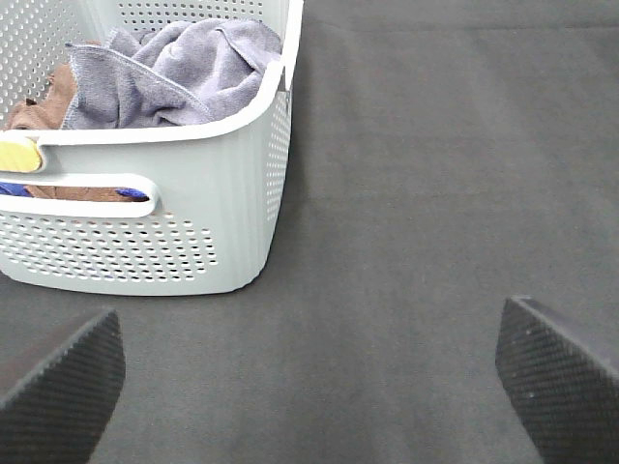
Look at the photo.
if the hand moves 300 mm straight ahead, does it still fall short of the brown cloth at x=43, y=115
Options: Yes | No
Yes
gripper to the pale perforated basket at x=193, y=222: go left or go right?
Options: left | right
left
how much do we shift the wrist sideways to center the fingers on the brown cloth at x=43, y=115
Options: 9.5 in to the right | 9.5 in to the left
9.5 in to the left
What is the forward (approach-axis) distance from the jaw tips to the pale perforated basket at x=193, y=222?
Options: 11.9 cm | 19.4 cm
19.4 cm
